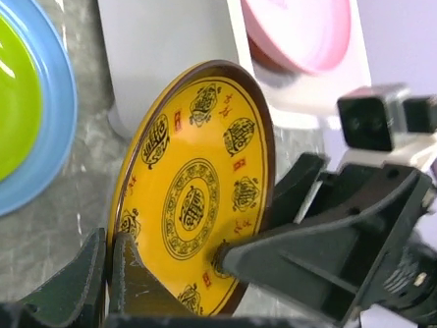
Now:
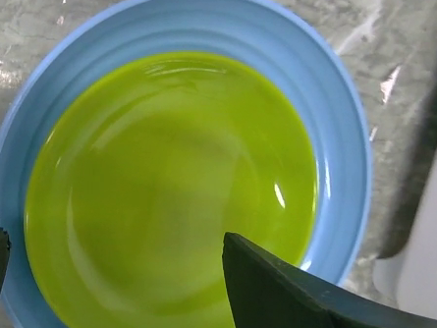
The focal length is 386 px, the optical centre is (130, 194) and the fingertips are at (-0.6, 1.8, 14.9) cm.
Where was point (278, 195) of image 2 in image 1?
[2, 65]
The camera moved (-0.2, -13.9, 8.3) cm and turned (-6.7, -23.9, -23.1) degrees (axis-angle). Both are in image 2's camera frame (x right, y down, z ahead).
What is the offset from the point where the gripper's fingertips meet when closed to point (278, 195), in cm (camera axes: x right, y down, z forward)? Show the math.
Same point in image 1: (2, 65)
Lens distortion: small
Without the rotation = (2, 65) rotated by (6.7, 23.9, 23.1) degrees = (233, 7)
Parallax in y = 7 − 195 = -188 px
Pixels from centre = 7 − 194 = -187 px
Depth = (focal length × move down − pixels from centre × move ahead) / parallax = (386 × (-13.9) − (-187) × 8.3) / (-188) = (-5365.4 − (-1552.1)) / (-188) = -3813.3 / (-188) = 20.3 cm
Right of the camera = (x − centre x) × depth / focal length = (278 − 130) × 20.3 / 386 = 7.8 cm
Down from the camera = (y − centre y) × depth / focal length = (195 − 194) × 20.3 / 386 = 0.1 cm
Offset = (right, down, depth) − fingertips = (7.8, 0.1, 20.3) − (-0.6, 1.8, 14.9) = (8.4, -1.7, 5.4) cm
Is that point where the fingertips would close? no
